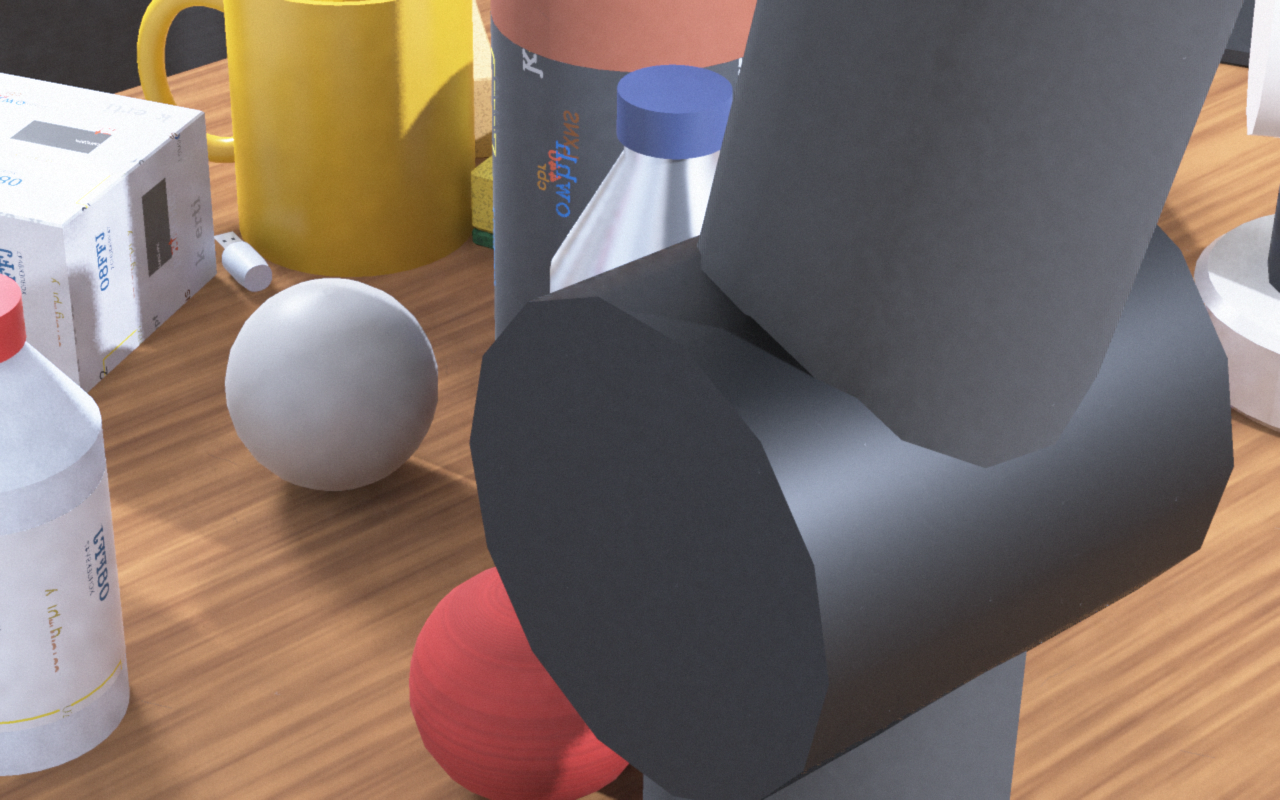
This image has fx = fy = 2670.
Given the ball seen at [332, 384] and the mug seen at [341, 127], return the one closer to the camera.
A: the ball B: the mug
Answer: A: the ball
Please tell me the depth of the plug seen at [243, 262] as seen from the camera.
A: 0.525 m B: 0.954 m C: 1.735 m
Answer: B: 0.954 m
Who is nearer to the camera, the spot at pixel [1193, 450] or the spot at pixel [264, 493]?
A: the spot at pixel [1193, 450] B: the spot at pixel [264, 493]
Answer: A: the spot at pixel [1193, 450]
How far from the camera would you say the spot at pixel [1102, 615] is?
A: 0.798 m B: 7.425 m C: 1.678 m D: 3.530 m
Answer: A: 0.798 m
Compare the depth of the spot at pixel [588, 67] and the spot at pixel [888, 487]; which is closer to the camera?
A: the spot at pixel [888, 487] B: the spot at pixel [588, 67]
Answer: A: the spot at pixel [888, 487]
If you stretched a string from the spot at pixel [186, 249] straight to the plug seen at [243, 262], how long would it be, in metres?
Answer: 0.023 m.
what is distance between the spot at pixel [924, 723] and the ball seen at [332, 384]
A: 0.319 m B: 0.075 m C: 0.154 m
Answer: A: 0.319 m
